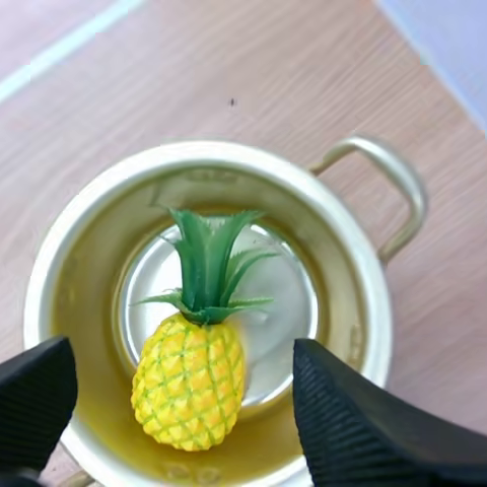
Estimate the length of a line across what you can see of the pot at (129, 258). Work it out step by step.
Physical size ≈ 15.7 cm
Edges: (25, 311), (391, 311)
Size in pixels = 391 - 25 = 366 px
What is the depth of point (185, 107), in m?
0.252
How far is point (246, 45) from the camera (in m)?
0.251
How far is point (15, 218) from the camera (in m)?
0.258
